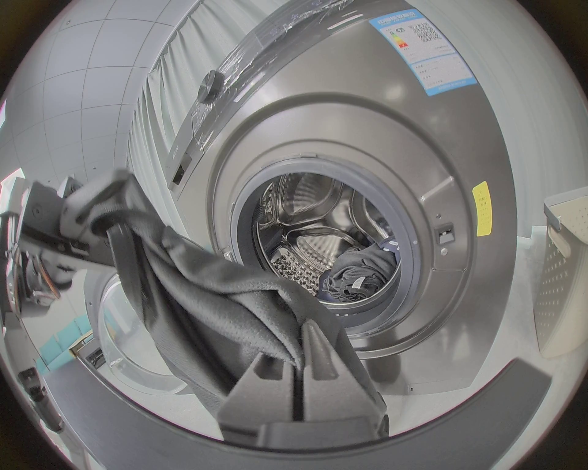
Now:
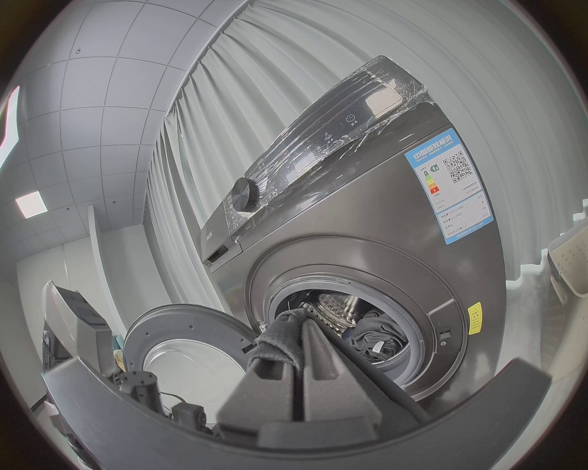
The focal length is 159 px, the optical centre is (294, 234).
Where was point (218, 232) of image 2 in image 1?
[183, 142]
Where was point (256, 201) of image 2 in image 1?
[221, 90]
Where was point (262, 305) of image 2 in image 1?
[226, 221]
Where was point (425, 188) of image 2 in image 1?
[393, 43]
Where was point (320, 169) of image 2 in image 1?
[284, 39]
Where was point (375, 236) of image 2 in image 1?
[344, 91]
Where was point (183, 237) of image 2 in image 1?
[162, 193]
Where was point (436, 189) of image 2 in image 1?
[405, 44]
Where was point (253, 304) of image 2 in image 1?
[216, 224]
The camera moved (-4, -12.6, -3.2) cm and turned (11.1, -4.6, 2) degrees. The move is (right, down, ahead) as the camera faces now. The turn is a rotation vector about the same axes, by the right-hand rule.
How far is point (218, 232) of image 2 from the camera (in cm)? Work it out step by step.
Same point in image 1: (183, 142)
Lens distortion: too large to triangulate
Depth ~ 34.2 cm
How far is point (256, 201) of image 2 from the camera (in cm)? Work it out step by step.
Same point in image 1: (221, 90)
Lens distortion: too large to triangulate
Depth ~ 25.3 cm
